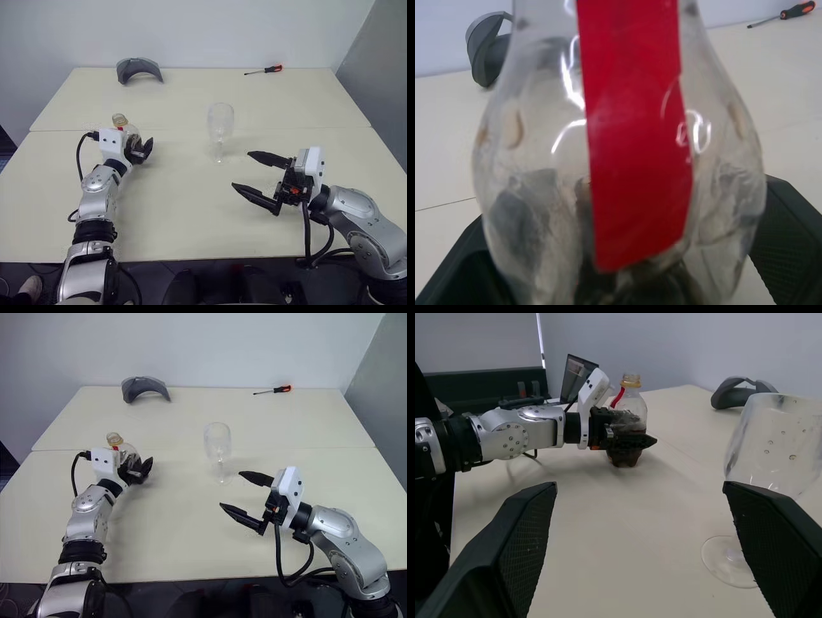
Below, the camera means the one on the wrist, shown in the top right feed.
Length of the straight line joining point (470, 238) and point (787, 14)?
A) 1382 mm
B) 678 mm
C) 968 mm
B
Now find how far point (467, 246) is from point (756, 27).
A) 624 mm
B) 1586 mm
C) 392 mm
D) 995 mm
A
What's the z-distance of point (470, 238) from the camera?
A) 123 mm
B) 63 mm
B
